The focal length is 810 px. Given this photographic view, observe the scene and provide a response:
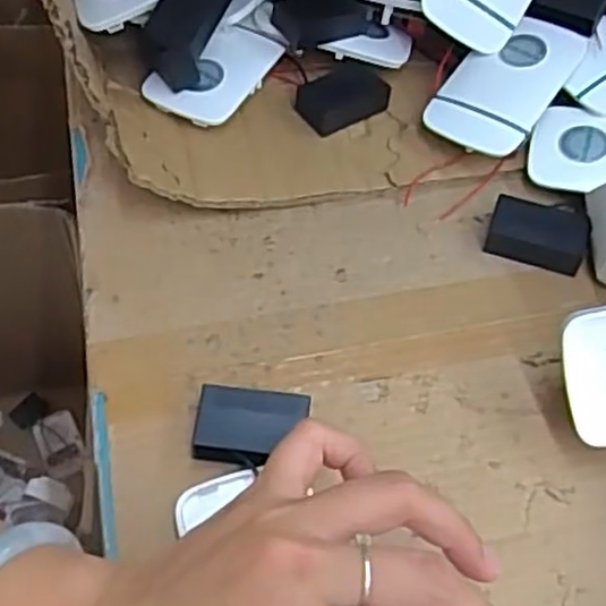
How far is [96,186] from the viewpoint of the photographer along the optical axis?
442 millimetres

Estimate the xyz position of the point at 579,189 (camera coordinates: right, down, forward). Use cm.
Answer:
(15.1, -6.2, 44.4)

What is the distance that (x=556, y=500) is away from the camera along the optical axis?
0.358 m

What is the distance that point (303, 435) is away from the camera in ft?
0.963

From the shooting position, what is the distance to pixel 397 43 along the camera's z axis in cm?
49.1

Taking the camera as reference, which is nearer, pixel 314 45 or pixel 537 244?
pixel 537 244

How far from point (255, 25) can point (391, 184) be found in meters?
0.130

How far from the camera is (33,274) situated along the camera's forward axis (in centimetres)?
101.0

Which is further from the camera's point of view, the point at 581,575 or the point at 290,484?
the point at 581,575

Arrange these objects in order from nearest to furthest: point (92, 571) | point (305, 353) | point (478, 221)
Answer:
1. point (92, 571)
2. point (305, 353)
3. point (478, 221)

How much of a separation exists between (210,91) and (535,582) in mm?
297

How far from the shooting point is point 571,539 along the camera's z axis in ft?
1.146

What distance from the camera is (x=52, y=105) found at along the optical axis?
4.133ft

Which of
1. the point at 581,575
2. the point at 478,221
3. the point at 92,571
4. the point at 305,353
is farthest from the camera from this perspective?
the point at 478,221

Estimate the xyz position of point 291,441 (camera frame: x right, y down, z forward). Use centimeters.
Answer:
(-0.4, 4.8, 29.2)

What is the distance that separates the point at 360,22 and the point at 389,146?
0.271 ft

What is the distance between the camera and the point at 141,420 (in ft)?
1.217

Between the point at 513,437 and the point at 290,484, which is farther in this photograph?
the point at 513,437

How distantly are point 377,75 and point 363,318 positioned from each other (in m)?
0.164

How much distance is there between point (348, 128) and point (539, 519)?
0.236 m

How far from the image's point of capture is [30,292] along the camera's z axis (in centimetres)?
104.0

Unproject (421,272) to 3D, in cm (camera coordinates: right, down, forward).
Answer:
(6.1, -1.7, 42.3)

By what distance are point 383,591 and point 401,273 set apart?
19.9cm
